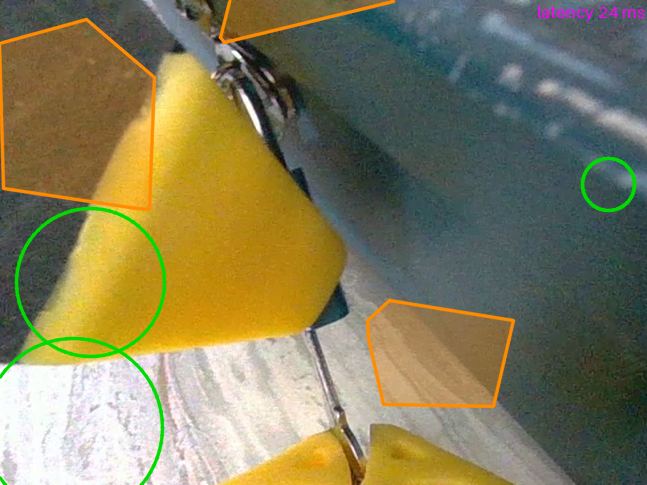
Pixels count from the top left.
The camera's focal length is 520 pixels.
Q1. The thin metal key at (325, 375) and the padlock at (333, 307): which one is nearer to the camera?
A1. the padlock

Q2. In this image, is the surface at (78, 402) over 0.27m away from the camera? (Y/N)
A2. N

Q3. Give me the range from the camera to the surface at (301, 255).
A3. 0.073m

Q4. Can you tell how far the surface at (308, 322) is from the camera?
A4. 0.080m

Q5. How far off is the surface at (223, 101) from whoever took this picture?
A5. 0.057m

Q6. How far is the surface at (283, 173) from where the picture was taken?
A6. 0.067m

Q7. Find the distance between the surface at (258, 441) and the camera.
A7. 0.122m

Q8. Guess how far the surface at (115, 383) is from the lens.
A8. 0.152m

